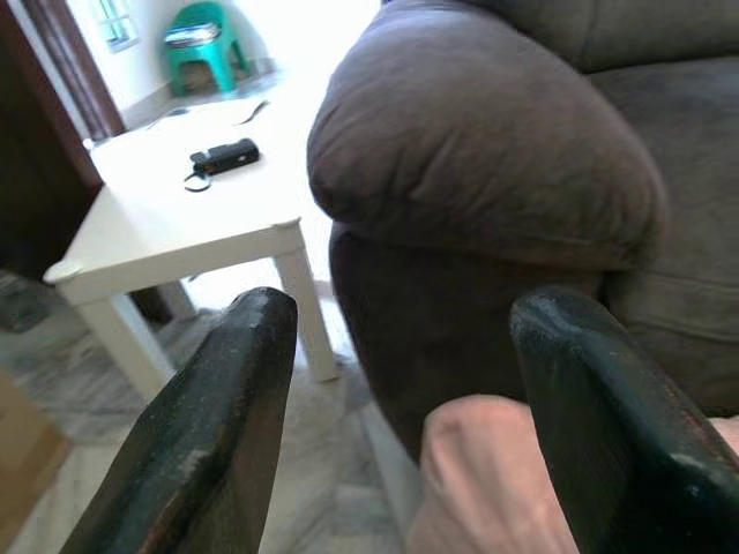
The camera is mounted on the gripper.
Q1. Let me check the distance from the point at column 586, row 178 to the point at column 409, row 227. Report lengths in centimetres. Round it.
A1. ~11 cm

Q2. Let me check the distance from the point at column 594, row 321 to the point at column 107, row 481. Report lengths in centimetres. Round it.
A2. ~7 cm

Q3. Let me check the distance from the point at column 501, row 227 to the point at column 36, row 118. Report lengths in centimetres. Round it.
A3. ~85 cm

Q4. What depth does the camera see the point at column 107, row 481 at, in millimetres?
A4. Its depth is about 57 mm.

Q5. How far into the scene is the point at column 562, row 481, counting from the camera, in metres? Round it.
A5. Around 0.08 m.

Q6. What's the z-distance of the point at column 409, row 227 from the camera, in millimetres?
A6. I'd estimate 306 mm.

